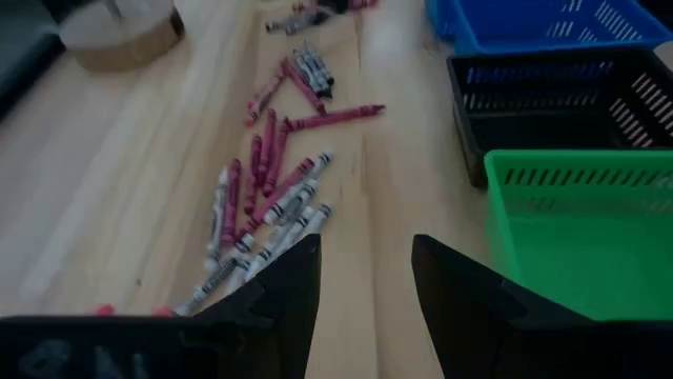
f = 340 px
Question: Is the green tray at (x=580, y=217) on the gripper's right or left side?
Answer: right

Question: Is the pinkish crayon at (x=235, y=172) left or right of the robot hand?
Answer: left

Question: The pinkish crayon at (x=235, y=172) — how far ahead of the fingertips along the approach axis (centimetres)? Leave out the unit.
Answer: 17.6

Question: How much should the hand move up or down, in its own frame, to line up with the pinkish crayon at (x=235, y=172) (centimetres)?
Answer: 2.6 down

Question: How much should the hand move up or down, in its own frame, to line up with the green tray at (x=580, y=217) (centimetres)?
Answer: 4.2 down

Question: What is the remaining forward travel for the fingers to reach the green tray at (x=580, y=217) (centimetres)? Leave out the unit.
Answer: 12.0

